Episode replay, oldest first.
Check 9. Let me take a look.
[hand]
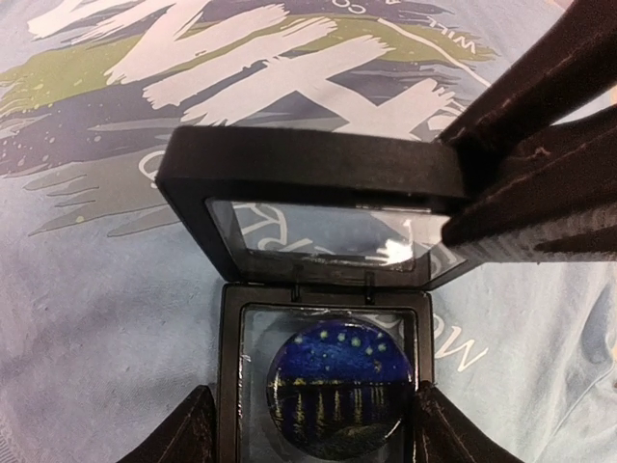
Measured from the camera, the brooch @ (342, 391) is 8.7 centimetres away.
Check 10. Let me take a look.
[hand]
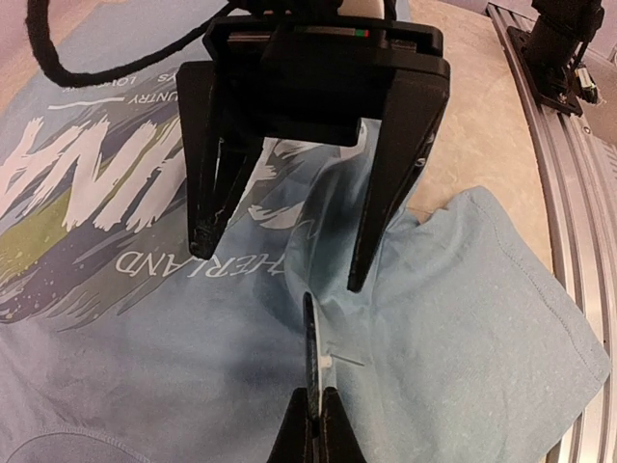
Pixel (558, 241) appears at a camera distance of 20.9 centimetres.
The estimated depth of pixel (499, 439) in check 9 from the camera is 10.1 centimetres.
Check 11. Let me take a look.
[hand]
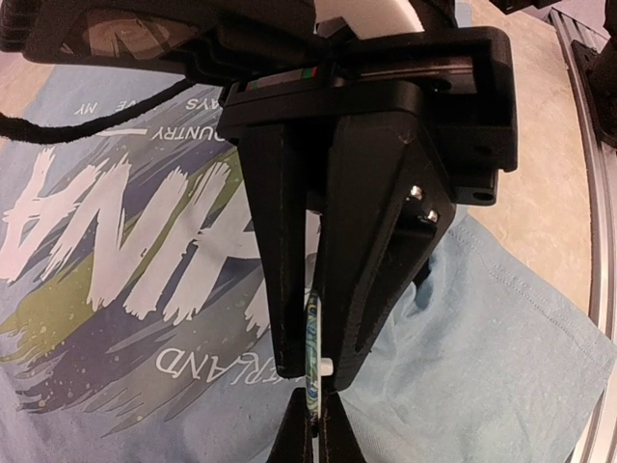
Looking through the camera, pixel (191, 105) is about 24.7 centimetres away.
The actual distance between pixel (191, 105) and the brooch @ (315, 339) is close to 22.5 centimetres.
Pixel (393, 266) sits 11.3 centimetres from the camera.
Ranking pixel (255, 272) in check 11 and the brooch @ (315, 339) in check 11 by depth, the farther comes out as pixel (255, 272) in check 11.
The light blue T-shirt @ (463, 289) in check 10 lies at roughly 18.4 centimetres from the camera.
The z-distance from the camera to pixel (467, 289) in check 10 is 18.4 centimetres.
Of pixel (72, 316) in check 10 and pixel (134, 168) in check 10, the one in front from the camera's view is pixel (72, 316) in check 10.
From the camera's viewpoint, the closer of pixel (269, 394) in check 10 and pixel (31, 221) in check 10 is pixel (269, 394) in check 10.
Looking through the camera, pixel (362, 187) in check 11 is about 7.9 centimetres away.
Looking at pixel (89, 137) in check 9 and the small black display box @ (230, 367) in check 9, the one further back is pixel (89, 137) in check 9.
